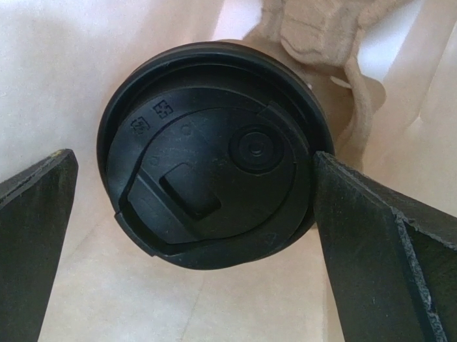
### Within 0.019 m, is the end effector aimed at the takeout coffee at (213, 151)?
yep

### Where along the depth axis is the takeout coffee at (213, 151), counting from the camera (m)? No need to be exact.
0.15 m

